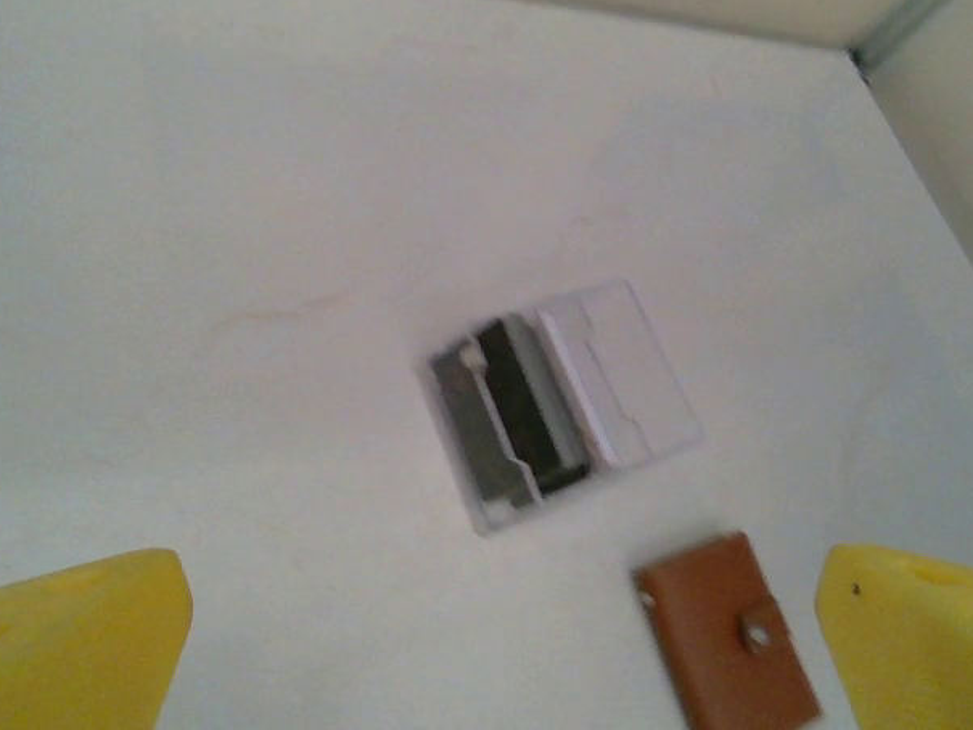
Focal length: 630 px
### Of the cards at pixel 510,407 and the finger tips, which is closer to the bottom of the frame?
The finger tips

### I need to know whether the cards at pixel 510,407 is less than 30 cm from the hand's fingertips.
Yes

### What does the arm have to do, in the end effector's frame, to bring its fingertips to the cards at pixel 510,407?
Right by 0.7 cm, down by 10.1 cm and forward by 21.4 cm

